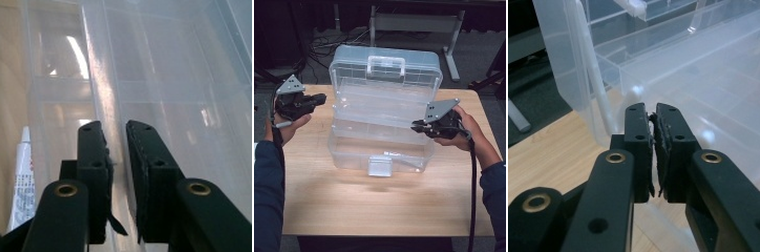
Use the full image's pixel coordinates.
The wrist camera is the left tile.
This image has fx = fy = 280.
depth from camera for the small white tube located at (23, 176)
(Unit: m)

Somewhere near 0.23 m.

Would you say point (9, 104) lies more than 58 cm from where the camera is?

no

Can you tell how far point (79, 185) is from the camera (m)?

Depth: 0.07 m.

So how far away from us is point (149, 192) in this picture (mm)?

About 81 mm.

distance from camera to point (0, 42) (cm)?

The camera is 29 cm from point (0, 42).

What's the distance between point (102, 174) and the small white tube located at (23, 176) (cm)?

Somewhere around 17 cm.

